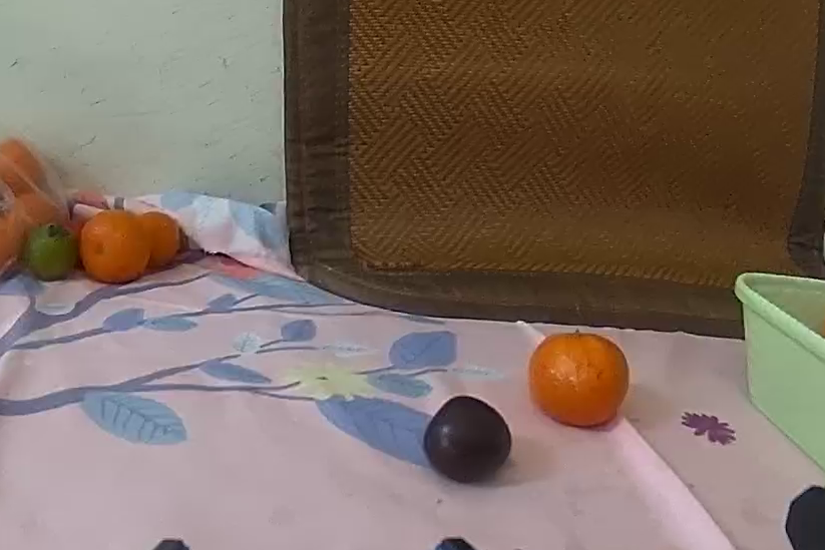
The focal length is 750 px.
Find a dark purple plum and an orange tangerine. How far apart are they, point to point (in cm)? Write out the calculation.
Dark purple plum: pixel (467, 440), depth ≈ 23.2 cm
Orange tangerine: pixel (579, 378), depth ≈ 26.6 cm
Offset across the image ≈ 5.3 cm
Depth offset = 26.6 − 23.2 = 3.4 cm
Distance = √(offset across the image² + depth offset²) = √(5.3² + 3.4²) = 6.3 cm
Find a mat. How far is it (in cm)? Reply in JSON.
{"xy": [566, 43], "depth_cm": 39.4}
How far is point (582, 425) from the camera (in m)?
0.277
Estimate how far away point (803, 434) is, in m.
0.277
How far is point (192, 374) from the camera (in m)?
0.287
